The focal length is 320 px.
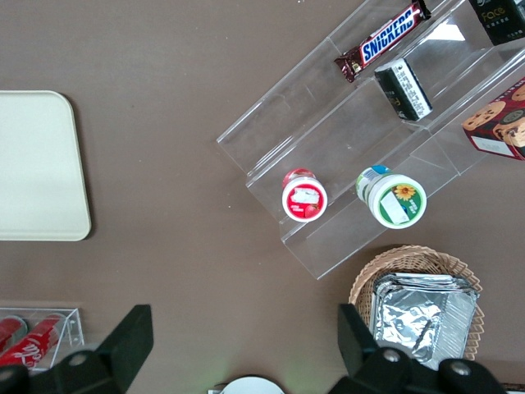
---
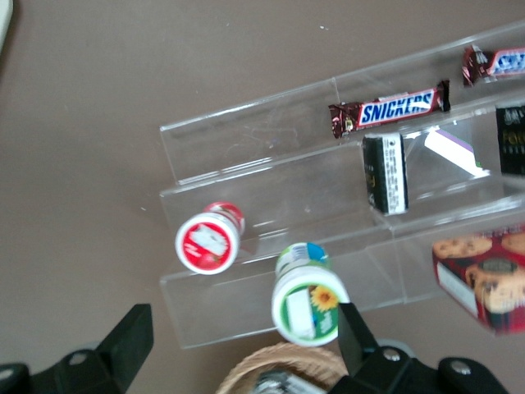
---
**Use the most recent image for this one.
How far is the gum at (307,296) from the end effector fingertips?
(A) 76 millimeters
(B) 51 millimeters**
(A)

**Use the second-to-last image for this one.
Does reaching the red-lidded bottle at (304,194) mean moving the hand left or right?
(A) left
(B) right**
(B)

